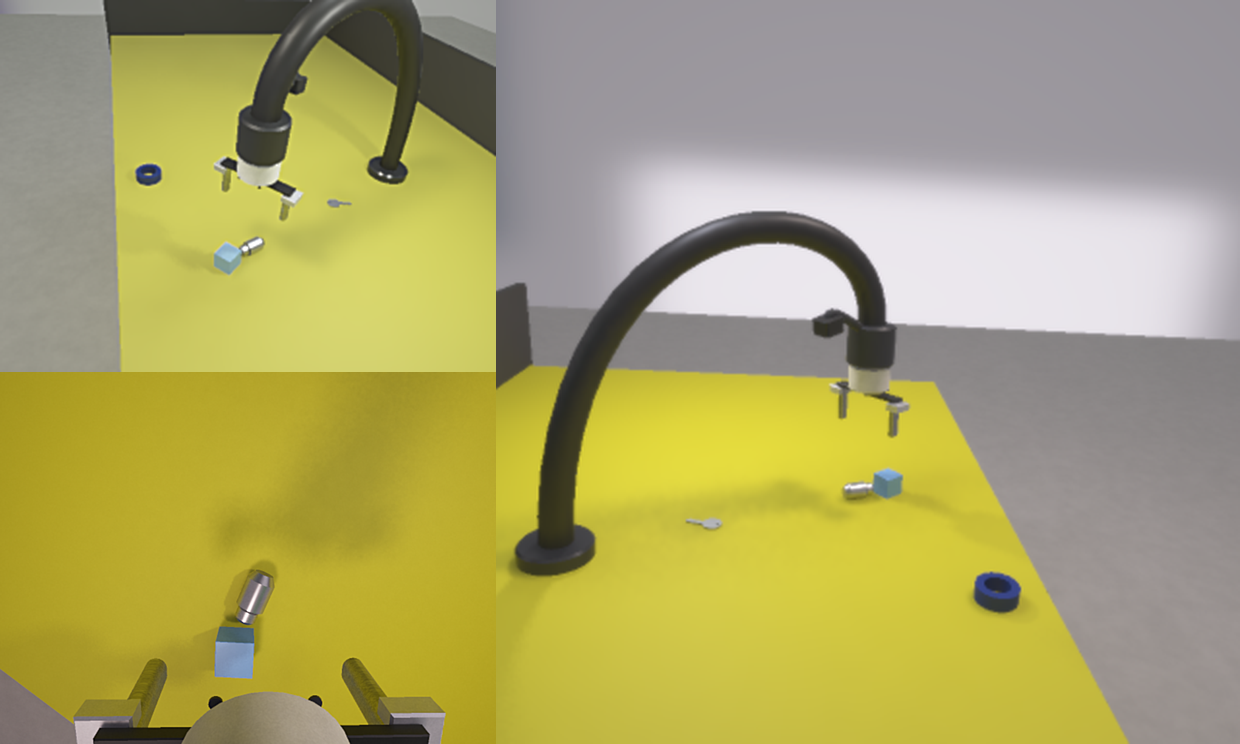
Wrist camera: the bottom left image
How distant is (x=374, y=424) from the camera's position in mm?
249

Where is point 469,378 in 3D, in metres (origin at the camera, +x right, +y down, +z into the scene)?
(0.177, -0.144, 0.242)

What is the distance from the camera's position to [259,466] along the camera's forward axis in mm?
255

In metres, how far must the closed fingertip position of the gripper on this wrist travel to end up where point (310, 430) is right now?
0.19

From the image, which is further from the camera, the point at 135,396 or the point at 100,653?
the point at 100,653

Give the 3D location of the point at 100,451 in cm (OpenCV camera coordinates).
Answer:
(-12.4, -8.9, 25.5)

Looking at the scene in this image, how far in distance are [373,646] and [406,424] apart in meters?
0.20

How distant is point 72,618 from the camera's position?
28.1 centimetres

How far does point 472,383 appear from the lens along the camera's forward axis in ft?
0.80

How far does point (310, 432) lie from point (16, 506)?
0.26 meters

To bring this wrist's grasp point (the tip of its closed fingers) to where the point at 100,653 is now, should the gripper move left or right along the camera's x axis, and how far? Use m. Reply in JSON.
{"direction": "left", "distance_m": 0.142}

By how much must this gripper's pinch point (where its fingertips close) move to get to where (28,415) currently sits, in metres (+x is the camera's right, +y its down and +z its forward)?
(-0.185, -0.178, 0.086)

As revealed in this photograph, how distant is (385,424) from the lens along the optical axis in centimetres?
24.9

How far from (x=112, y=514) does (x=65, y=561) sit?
61 millimetres

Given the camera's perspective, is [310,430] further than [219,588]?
No

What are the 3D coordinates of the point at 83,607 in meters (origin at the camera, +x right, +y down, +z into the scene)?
(-0.150, 0.045, 0.279)

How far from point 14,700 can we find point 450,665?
4.527ft

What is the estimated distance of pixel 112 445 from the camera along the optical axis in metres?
0.25

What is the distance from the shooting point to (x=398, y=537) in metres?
0.27

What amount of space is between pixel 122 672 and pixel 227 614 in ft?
0.38

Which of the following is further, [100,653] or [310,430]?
[100,653]

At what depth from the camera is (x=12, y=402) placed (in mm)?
249

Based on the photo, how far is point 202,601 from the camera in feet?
0.91

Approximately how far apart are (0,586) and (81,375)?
0.20 m

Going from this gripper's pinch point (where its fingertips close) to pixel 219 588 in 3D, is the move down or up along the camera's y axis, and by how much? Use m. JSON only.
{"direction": "up", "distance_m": 0.032}
